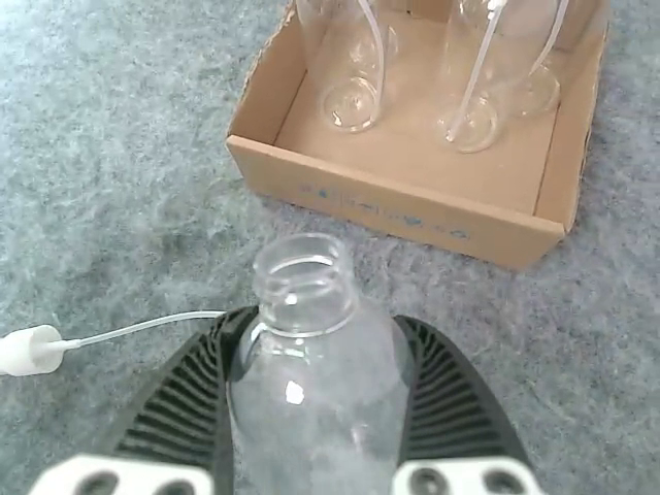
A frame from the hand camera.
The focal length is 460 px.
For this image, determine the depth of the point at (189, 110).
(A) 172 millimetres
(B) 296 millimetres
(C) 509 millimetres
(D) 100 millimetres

(B)

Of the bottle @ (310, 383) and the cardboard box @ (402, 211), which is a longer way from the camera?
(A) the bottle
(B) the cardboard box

(B)

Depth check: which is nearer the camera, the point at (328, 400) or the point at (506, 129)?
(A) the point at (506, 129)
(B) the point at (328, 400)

(B)

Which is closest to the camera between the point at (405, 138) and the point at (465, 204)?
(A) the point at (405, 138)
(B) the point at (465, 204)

(B)

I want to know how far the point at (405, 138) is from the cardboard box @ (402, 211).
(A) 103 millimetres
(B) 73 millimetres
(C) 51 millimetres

(B)

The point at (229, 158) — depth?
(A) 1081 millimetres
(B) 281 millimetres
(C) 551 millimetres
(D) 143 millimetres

(B)

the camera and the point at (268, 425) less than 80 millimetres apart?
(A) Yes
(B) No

(B)

